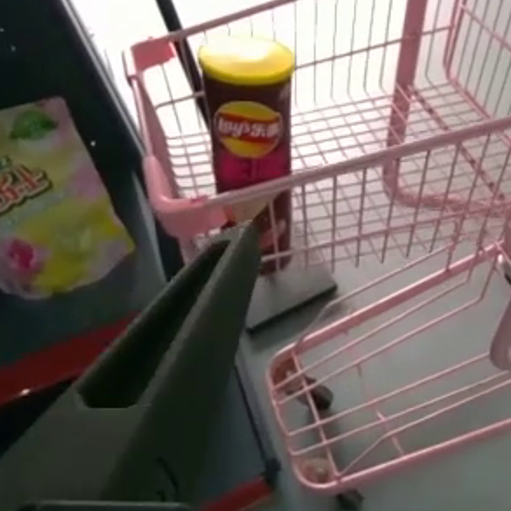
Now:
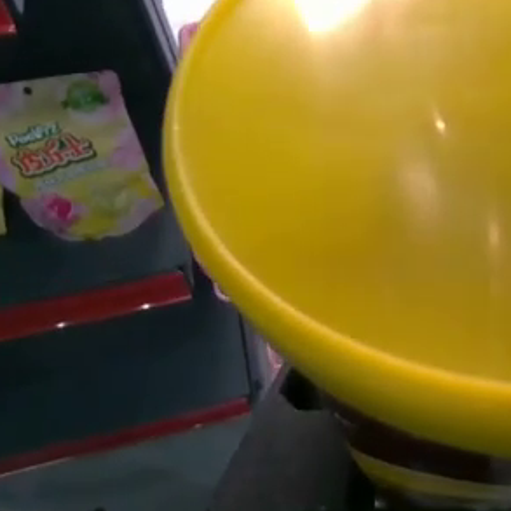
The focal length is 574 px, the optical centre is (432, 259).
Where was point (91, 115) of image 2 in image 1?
[42, 143]
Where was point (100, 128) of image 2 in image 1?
[52, 155]
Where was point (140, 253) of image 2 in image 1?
[114, 295]
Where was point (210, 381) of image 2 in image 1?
[220, 466]
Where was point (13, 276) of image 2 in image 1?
out of view
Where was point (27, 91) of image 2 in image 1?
out of view
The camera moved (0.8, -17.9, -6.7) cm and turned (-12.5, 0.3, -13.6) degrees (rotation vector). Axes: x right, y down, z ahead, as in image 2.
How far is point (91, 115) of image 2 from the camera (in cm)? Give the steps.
Same point in image 1: (42, 143)
Lens distortion: small
With the camera's turn undone = (42, 143) rotated by (12.5, -0.3, 13.6) degrees = (59, -96)
Parallax in y = -96 - 115 = -211 px
Pixels from centre = -96 - 259 = -355 px
Depth = (focal length * move down - pixels from centre * move ahead) / parallax = (574 * (-17.9) - (-355) * (-6.7)) / (-211) = (-10274.6 - 2378.5) / (-211) = -12653.1 / (-211) = 60.0 cm
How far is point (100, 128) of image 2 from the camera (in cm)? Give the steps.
Same point in image 1: (52, 155)
Lens distortion: small
With the camera's turn undone = (52, 155) rotated by (12.5, -0.3, 13.6) degrees = (69, -80)
Parallax in y = -80 - 128 = -208 px
Pixels from centre = -80 - 259 = -339 px
Depth = (focal length * move down - pixels from centre * move ahead) / parallax = (574 * (-17.9) - (-339) * (-6.7)) / (-208) = (-10274.6 - 2271.3) / (-208) = -12545.9 / (-208) = 60.3 cm
